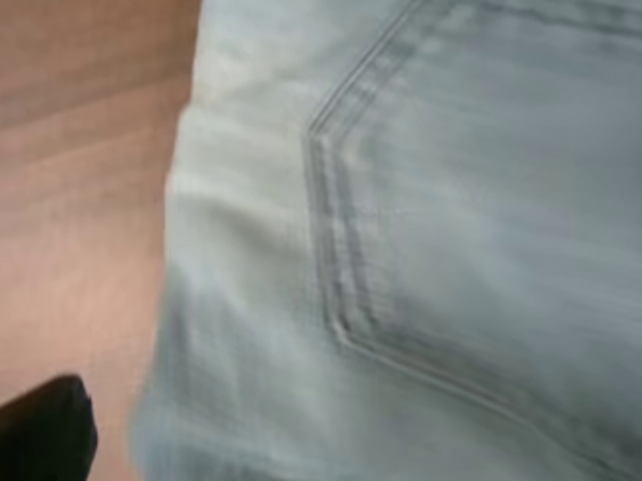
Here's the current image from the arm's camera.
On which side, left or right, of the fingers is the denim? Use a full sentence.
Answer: Relative to the end effector, the denim falls on the right.
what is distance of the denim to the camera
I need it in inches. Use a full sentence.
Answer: The z-distance from the camera to the denim is 8 inches.
